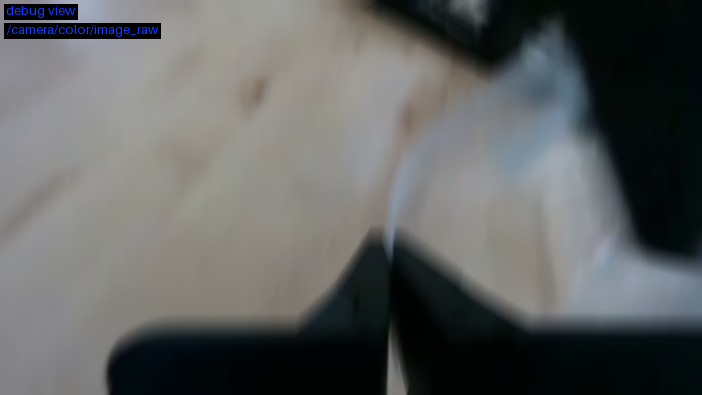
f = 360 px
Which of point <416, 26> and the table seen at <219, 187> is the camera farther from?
Point <416, 26>, by depth.

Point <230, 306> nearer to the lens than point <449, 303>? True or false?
false

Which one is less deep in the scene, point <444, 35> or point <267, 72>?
Point <267, 72> is the nearer one.

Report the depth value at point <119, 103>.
Depth: 19.7 centimeters.

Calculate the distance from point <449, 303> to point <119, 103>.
It's about 20.9 centimeters.

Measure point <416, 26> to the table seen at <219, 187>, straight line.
30.8 centimeters

